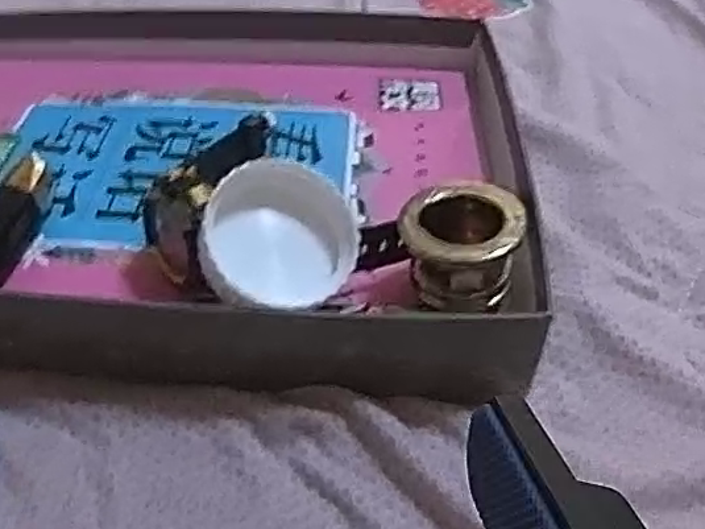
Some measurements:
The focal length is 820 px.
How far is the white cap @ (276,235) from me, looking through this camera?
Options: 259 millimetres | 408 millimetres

259 millimetres

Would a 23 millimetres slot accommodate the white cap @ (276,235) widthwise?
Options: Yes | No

No

